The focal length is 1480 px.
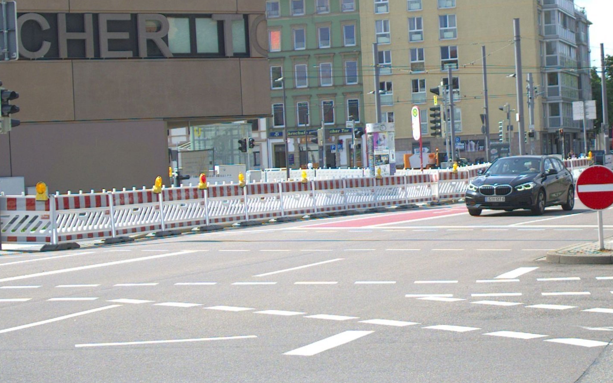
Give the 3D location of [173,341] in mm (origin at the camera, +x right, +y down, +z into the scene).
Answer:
(-1096, 1229, 12228)

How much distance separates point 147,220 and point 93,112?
24.0 ft

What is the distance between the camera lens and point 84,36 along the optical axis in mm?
43278

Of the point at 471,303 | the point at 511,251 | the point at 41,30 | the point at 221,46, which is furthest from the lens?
the point at 221,46

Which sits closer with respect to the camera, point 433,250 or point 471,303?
point 471,303

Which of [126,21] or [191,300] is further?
[126,21]

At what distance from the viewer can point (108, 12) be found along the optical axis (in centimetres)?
4376

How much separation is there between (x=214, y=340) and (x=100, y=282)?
20.6 ft

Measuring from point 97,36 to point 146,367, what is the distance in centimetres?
3363

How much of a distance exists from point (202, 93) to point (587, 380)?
36062mm

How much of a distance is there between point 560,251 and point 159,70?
24406 millimetres

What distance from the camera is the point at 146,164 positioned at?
4418cm

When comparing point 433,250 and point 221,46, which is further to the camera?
point 221,46

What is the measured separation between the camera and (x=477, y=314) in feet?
45.4

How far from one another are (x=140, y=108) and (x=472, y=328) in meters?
32.4

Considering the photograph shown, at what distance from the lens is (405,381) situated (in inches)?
385

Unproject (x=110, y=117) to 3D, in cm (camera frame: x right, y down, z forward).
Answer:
(-578, -217, 4365)

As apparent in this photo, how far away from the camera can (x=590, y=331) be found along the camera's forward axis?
12.2 metres

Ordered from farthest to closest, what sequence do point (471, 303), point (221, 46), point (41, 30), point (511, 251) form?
1. point (221, 46)
2. point (41, 30)
3. point (511, 251)
4. point (471, 303)

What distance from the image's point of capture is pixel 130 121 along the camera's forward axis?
44.0 metres

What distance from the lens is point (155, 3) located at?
4433cm

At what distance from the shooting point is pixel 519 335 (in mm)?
12064

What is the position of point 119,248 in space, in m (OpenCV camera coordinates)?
(-3.24, 0.99, 25.67)
